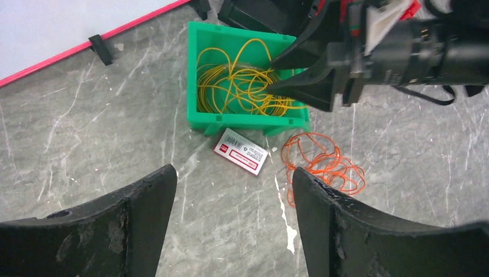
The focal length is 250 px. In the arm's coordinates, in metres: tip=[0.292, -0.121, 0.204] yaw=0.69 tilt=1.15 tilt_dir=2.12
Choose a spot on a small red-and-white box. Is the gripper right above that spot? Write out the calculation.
Small red-and-white box: pixel (234, 147)
Spot straight below the gripper: (194, 185)
Error right in the picture ~ 0.049 m
Error up in the picture ~ 0.052 m
Picture right, in the arm's axes = (cos(yaw), sin(yaw)) = (cos(0.69), sin(0.69)) = (0.771, 0.637)
Picture up, in the arm's axes = (-sin(yaw), cos(yaw)) = (-0.637, 0.771)
Move = error right * picture right + error up * picture up = 0.049 * (0.771, 0.637) + 0.052 * (-0.637, 0.771) = (0.005, 0.071) m
Target = tip + move = (0.292, -0.121) + (0.005, 0.071) = (0.297, -0.050) m
Length of the move = sqrt(0.005**2 + 0.071**2) = 0.071 m
Lined up (within 0.02 m)? 0.071 >= 0.02, so no
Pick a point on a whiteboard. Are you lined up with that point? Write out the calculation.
Whiteboard: pixel (48, 27)
Spot straight below the gripper: (194, 185)
Error right in the picture ~ -0.178 m
Error up in the picture ~ 0.165 m
Picture right, in the arm's axes = (cos(yaw), sin(yaw)) = (cos(0.69), sin(0.69)) = (0.771, 0.637)
Picture up, in the arm's axes = (-sin(yaw), cos(yaw)) = (-0.637, 0.771)
Move = error right * picture right + error up * picture up = -0.178 * (0.771, 0.637) + 0.165 * (-0.637, 0.771) = (-0.242, 0.014) m
Target = tip + move = (0.292, -0.121) + (-0.242, 0.014) = (0.050, -0.107) m
Length of the move = sqrt((-0.242)**2 + 0.014**2) = 0.242 m
Lined up (within 0.02 m)? 0.242 >= 0.02, so no
